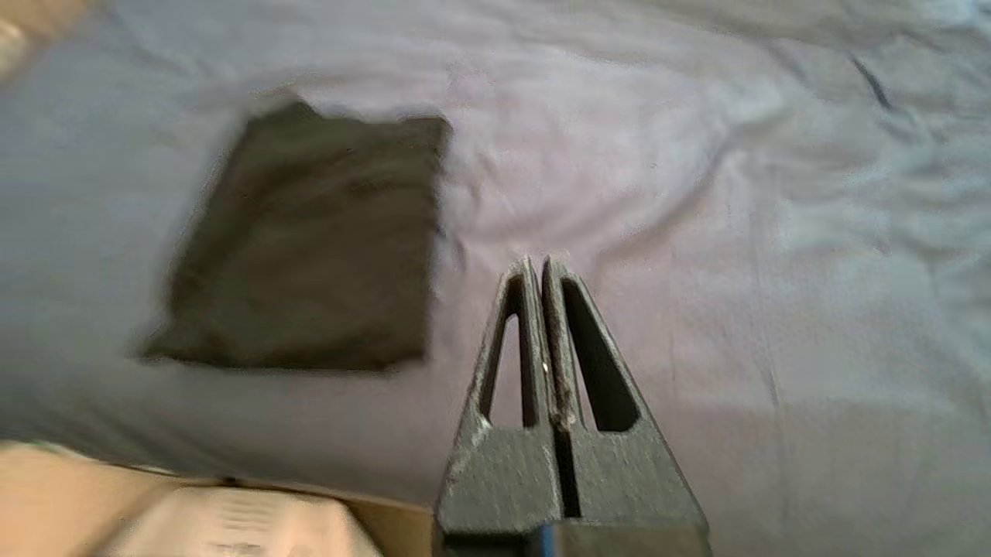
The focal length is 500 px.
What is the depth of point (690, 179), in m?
0.530
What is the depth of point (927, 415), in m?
0.364
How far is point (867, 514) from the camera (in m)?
0.347
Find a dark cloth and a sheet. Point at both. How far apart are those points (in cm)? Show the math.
Dark cloth: at (300, 288), depth: about 40.8 cm
Sheet: at (721, 148), depth: about 55.9 cm
Offset across the image: about 44.6 cm
Depth offset = 55.9 - 40.8 = 15.1 cm
Straight-line distance = sqrt(offset across the image^2 + depth offset^2) = sqrt(44.6^2 + 15.1^2) = 47.1 cm
